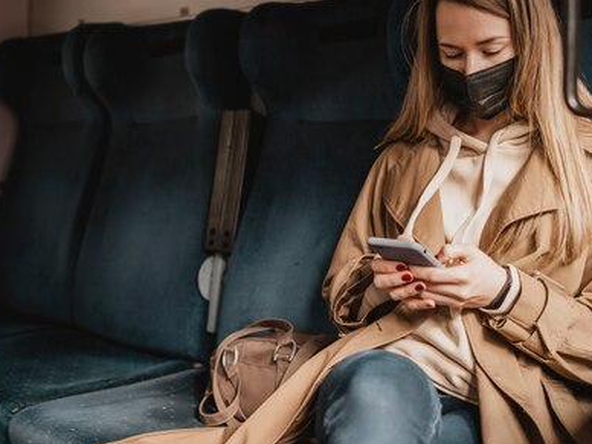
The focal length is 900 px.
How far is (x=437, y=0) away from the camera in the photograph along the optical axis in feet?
6.69

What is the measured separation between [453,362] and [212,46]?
5.05ft

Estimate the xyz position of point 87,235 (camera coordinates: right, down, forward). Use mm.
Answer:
(-777, 51, 3380)

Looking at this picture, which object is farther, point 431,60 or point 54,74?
point 54,74

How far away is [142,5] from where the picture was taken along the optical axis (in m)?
3.75

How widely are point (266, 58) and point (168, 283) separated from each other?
0.81 m

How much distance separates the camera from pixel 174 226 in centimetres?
303

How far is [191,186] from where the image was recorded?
303 cm

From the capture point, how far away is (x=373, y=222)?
86.1 inches

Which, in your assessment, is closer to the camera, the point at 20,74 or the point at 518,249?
the point at 518,249

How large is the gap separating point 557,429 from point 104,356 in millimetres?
1746

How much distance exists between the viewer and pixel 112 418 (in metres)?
2.33

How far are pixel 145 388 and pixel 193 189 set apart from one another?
0.71m

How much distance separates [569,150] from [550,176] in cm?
7

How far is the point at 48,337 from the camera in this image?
328cm

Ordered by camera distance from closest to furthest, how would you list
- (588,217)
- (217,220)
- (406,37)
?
(588,217), (406,37), (217,220)

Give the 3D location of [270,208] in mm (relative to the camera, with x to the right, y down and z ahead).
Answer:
(-76, -42, 2738)

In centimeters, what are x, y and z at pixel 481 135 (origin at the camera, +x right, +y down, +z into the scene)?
(42, -20, 201)

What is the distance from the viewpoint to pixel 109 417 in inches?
92.1

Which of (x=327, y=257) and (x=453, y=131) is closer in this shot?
(x=453, y=131)

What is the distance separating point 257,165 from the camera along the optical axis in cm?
297

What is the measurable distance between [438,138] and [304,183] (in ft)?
2.23

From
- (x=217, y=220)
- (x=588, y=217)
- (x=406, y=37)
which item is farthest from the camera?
(x=217, y=220)
